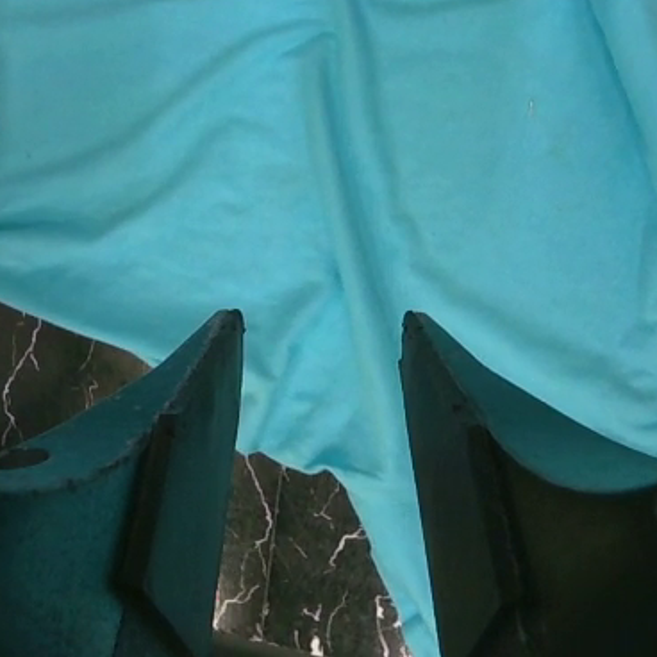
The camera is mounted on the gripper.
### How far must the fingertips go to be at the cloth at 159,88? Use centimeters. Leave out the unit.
24.7

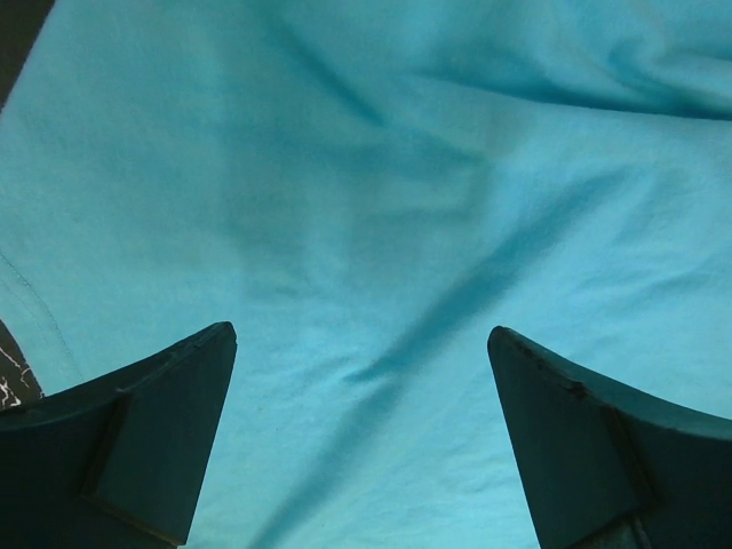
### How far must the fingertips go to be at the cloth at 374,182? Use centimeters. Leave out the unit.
5.7

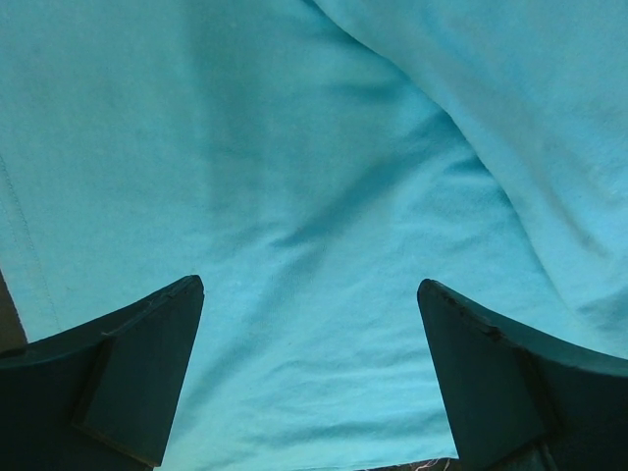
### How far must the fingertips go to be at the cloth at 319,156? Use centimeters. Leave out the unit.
6.6

